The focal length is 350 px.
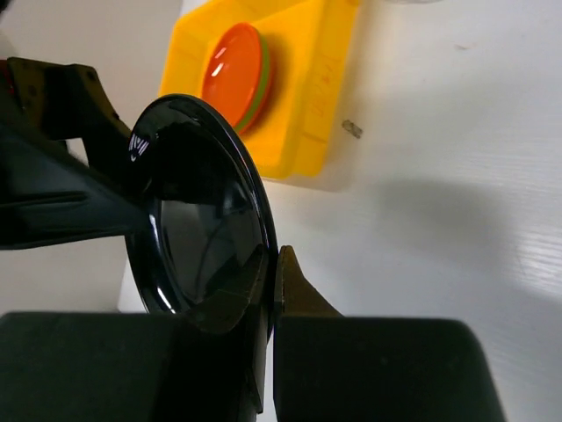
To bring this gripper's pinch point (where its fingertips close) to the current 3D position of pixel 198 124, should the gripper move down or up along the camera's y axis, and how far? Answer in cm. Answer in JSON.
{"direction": "up", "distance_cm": 6.1}

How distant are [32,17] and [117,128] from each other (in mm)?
555

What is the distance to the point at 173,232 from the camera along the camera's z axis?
20.9 cm

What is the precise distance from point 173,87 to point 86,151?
0.395 m

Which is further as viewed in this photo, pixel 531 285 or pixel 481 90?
pixel 481 90

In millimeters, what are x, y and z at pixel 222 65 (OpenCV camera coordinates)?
(-95, -206, 494)

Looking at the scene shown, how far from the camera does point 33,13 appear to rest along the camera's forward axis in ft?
1.940

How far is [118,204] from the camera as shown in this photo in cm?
18.6

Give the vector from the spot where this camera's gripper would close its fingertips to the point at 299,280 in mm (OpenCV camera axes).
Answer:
(9, 2, -49)

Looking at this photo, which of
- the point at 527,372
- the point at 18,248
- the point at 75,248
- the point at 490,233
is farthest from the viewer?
the point at 75,248

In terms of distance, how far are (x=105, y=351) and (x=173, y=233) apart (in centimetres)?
18.6

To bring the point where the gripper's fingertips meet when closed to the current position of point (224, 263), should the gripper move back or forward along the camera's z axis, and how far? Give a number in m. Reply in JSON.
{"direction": "forward", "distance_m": 0.030}

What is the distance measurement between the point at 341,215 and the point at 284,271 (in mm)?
237

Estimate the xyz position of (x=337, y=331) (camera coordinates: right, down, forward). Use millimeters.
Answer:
(5, 12, 32)

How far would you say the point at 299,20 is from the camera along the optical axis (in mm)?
438

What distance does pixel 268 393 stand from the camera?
64mm

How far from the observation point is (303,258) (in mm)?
367

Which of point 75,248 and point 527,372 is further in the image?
point 75,248

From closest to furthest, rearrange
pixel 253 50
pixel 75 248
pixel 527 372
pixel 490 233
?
pixel 527 372 → pixel 490 233 → pixel 253 50 → pixel 75 248

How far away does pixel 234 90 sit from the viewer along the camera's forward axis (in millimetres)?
468

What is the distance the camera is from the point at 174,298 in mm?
214

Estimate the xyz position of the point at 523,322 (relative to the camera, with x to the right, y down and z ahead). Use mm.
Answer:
(151, 73, 218)

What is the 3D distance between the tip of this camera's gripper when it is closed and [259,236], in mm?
12

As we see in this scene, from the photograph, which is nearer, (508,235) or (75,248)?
(508,235)

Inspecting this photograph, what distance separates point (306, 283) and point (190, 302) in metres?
0.127

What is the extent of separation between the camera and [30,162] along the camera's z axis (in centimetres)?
17.7

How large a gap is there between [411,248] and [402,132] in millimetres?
103
